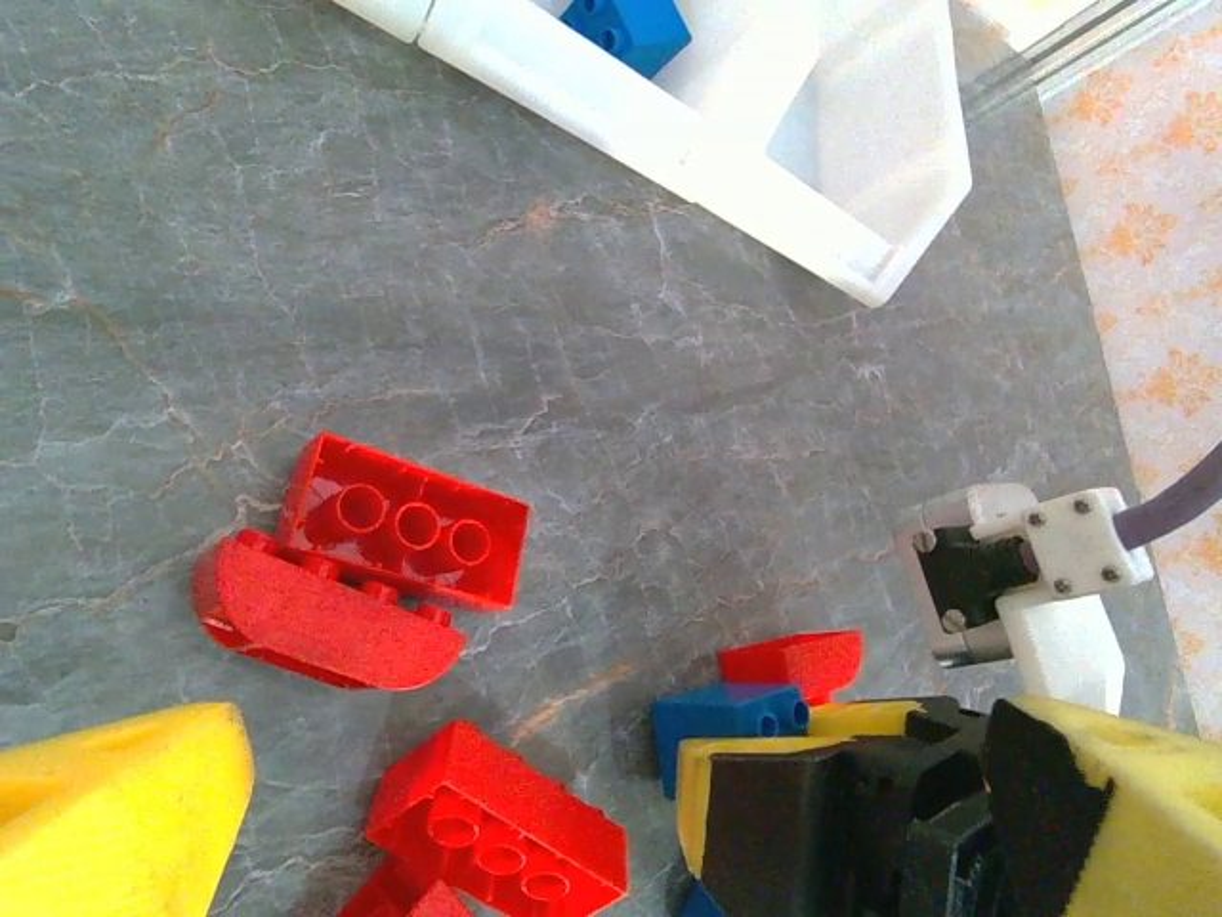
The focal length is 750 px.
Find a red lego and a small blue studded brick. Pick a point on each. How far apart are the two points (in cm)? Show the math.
Red lego: pixel (401, 524), depth: about 20.7 cm
Small blue studded brick: pixel (718, 711), depth: about 23.6 cm
Difference across the image: about 11.0 cm
Depth difference = 23.6 - 20.7 = 2.9 cm
Distance = sqrt(difference across the image^2 + depth difference^2) = sqrt(11.0^2 + 2.9^2) = 11.4 cm
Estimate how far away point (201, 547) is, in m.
0.189
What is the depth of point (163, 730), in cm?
8.2
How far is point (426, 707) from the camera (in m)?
0.214
